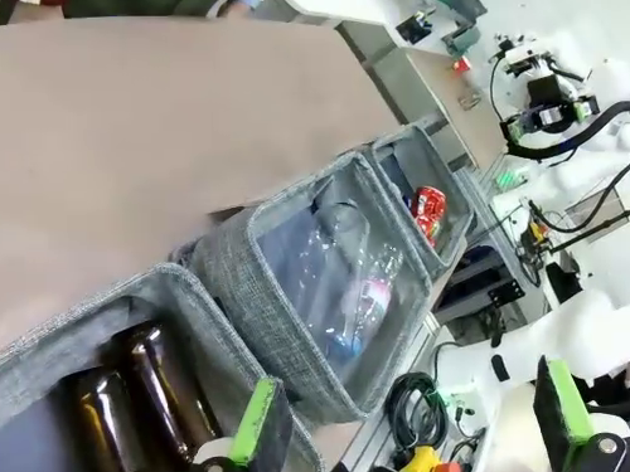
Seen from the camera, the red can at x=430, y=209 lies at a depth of 759mm.
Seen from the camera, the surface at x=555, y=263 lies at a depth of 1935mm.
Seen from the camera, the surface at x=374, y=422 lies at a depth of 741mm.
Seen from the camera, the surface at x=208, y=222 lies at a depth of 484mm.
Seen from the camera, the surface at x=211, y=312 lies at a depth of 335mm.
